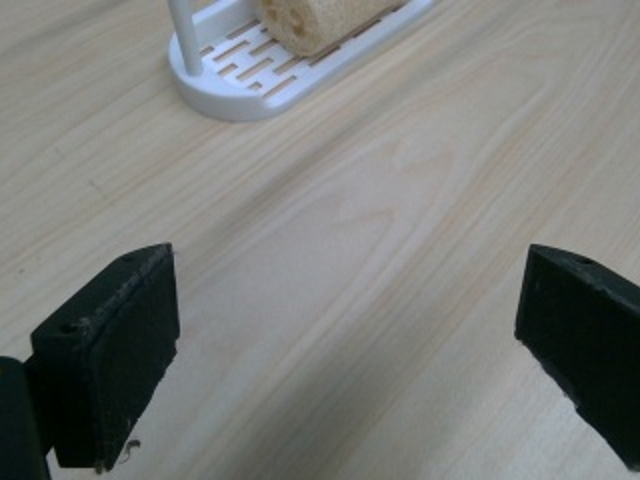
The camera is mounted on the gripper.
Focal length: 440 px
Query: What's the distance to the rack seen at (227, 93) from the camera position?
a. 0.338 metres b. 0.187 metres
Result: b
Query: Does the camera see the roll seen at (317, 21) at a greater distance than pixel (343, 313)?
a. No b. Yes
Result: b
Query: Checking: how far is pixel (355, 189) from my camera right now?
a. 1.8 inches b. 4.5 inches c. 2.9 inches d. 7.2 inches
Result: d
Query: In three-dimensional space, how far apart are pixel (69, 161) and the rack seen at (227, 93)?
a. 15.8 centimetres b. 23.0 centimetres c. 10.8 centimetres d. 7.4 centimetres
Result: d
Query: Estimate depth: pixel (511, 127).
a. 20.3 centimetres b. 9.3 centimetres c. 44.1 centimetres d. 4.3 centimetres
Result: a
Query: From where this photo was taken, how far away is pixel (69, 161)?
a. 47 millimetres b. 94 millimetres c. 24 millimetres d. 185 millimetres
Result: d
